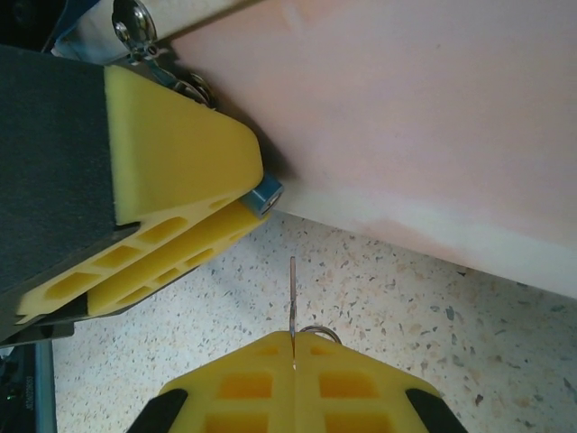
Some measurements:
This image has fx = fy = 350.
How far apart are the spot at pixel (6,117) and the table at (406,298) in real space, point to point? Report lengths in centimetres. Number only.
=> 14.0
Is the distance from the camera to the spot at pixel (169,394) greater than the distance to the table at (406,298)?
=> No
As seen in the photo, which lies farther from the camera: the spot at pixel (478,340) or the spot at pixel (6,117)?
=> spot at pixel (478,340)
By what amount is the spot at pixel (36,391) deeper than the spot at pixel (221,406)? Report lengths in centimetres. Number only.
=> 27.3
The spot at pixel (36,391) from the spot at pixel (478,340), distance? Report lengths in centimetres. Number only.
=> 39.2
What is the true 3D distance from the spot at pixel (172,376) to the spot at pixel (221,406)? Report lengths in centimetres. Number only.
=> 18.5
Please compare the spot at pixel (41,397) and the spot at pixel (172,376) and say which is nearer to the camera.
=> spot at pixel (172,376)
